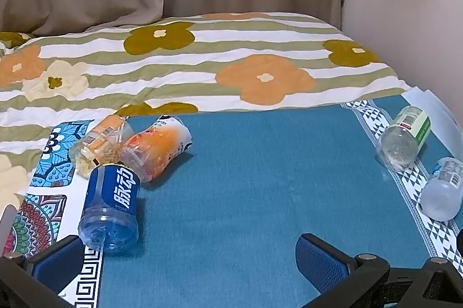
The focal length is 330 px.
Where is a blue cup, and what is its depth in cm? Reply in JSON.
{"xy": [111, 205], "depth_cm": 32.2}
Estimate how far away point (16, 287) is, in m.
0.07
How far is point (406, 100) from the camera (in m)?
0.53
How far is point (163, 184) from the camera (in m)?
0.42
